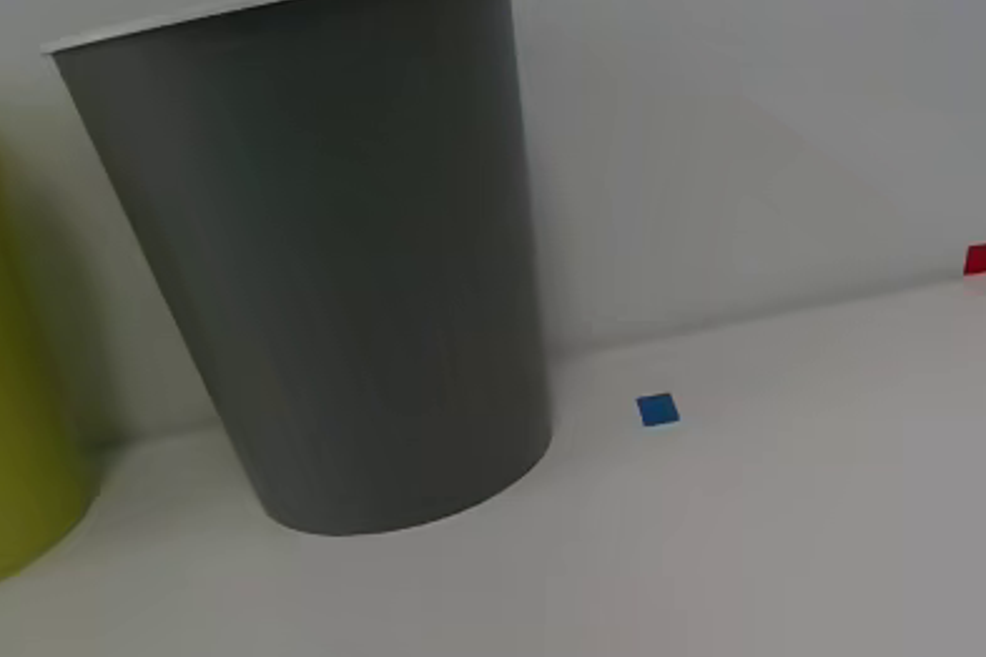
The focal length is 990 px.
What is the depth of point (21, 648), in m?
0.42
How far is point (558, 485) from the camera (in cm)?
46.6
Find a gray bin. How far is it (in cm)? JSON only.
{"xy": [347, 241], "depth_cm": 38.8}
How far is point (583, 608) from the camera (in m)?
0.37
